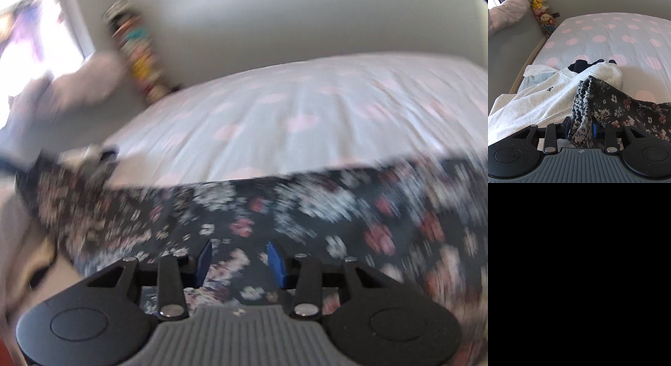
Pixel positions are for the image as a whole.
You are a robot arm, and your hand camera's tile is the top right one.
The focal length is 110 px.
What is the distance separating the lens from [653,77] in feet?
0.936

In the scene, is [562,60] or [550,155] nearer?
[550,155]

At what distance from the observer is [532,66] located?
47.1 cm

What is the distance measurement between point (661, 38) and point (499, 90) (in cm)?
147.7

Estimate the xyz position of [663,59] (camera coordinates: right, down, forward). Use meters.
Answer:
(0.340, -0.135, 0.311)

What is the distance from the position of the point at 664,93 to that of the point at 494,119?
459 mm

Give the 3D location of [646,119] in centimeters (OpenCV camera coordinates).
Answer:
(16.1, 6.7, 20.7)

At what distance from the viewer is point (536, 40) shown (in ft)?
4.794

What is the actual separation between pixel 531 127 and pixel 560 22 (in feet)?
6.362

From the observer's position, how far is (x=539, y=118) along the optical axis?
0.156 m

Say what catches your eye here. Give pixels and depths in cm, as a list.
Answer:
- light grey marl sweatshirt (535,104): 19.0 cm
- gathered elastic cuff (582,101): 14.4 cm
- dark navy garment (580,65): 31.3 cm
- dark floral-print denim trousers (629,111): 19.2 cm

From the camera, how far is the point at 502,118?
162 mm

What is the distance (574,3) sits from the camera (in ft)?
3.905

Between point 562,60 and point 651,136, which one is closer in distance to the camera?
point 651,136

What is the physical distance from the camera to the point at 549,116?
0.153 metres

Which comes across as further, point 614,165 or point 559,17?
point 559,17

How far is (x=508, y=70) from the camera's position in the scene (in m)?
1.042

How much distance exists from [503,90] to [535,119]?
116.9 cm
